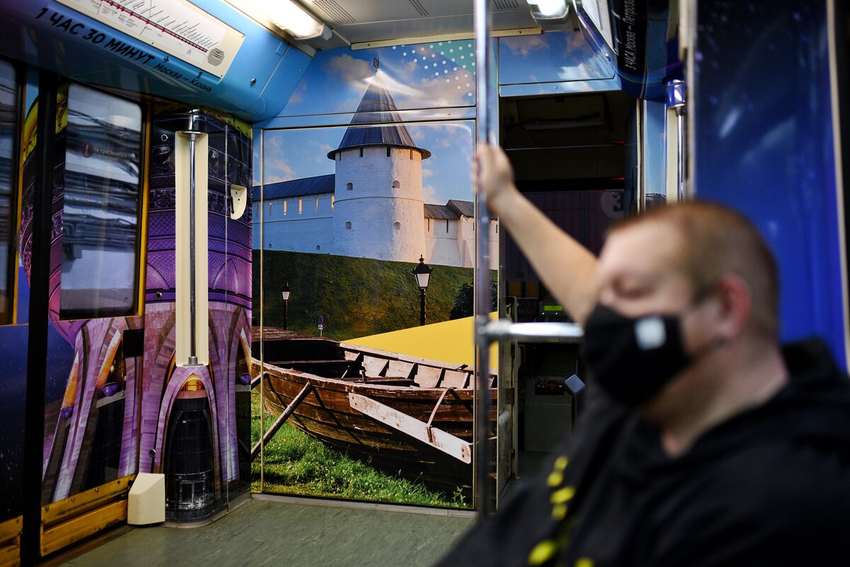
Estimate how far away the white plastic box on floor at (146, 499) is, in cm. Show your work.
Edges: (145, 472), (145, 525)
True span ≈ 27.2 cm
Span in pixels = 525 - 472 = 53 px
Focal length ≈ 660 px
Distance from the camera = focal length × true span / span in pixels = 660 × 27.2 / 53 = 338.7 cm
